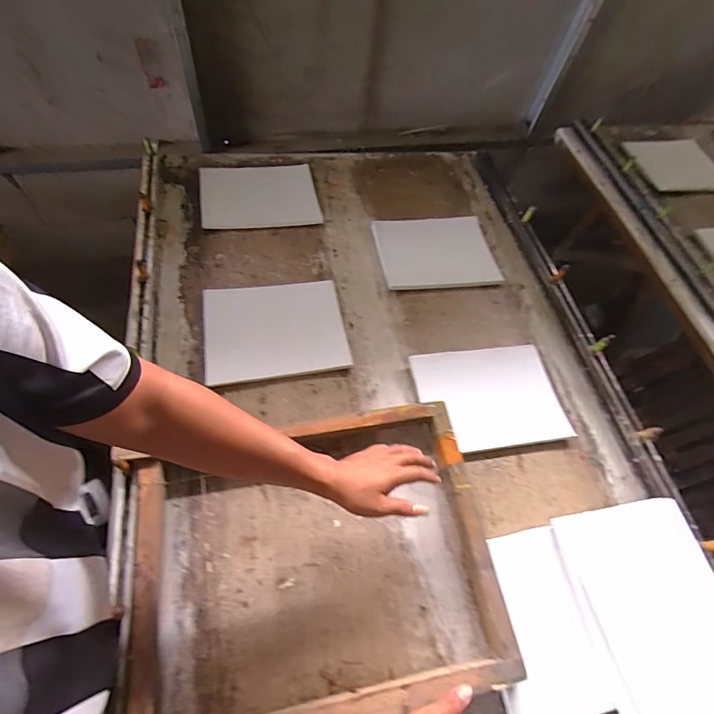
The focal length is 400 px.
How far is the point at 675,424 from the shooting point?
121.7cm

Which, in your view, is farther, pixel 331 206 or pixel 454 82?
pixel 454 82

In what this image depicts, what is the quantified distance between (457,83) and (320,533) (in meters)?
1.399

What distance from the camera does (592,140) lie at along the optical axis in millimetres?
1135

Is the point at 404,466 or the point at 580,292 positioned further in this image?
the point at 580,292

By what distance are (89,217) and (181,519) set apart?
1049 mm

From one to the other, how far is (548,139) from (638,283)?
606 millimetres

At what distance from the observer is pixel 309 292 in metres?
0.814

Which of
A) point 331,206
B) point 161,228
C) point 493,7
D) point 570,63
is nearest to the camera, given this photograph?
point 161,228

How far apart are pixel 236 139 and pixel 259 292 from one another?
718mm

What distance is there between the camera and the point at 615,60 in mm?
1274

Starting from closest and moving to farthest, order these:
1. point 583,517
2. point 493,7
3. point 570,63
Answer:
1. point 583,517
2. point 493,7
3. point 570,63

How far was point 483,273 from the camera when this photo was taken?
0.905m

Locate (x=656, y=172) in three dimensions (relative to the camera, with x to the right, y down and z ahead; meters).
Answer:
(0.786, -0.485, 1.061)

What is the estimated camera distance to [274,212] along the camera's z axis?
2.941 feet

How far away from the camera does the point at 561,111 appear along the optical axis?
140.9cm

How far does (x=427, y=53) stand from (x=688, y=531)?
1.331m

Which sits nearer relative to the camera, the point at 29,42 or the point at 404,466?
the point at 404,466

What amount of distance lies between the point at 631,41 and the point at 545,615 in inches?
62.33

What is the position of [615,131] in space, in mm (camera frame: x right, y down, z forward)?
(775, -676, 1206)

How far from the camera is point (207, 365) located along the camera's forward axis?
72.8 cm

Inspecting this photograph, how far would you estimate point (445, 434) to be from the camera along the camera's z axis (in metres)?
0.689

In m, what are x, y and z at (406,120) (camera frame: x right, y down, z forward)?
(0.172, -0.829, 1.395)
